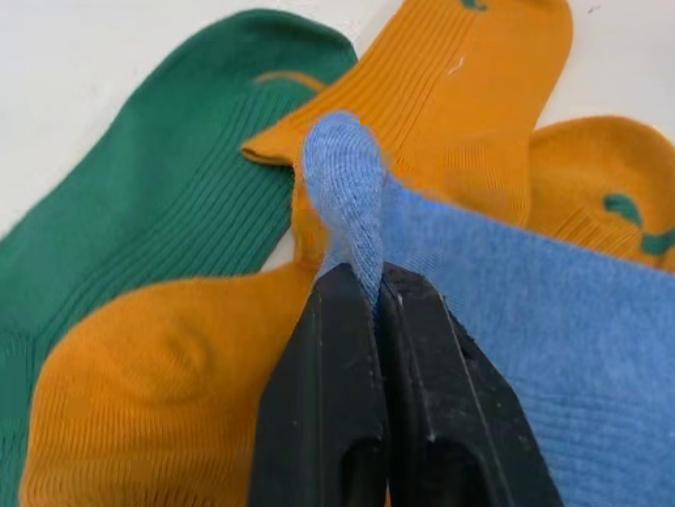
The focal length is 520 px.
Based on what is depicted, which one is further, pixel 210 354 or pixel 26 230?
pixel 26 230

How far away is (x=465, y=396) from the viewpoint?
6.3 centimetres

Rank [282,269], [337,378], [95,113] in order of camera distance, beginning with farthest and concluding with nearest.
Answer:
[95,113]
[282,269]
[337,378]

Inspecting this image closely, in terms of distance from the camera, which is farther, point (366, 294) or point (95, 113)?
point (95, 113)

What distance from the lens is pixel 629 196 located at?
16.9 centimetres

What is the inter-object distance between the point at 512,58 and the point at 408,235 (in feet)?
0.423

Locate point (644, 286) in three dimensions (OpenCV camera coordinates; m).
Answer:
(0.083, 0.009, 0.142)

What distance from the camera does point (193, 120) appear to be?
184 millimetres

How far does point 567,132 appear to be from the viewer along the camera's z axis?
18.7 cm

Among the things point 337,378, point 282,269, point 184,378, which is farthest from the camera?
point 282,269

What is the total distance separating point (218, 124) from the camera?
0.185 meters

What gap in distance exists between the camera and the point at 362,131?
0.112 meters

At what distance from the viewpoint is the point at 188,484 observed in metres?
0.108

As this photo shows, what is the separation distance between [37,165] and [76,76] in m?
0.057

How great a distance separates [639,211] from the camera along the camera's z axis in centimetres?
16.6

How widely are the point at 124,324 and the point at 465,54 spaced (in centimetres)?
17.7

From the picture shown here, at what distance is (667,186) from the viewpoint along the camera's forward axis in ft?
0.564

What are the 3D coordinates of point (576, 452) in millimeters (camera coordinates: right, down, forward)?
(50, 42, 112)

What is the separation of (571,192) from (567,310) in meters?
0.051

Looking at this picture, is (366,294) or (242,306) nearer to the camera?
(366,294)

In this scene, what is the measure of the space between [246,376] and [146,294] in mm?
33

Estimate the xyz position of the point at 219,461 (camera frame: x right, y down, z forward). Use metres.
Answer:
(-0.026, 0.045, 0.114)

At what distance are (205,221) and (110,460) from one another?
0.077m
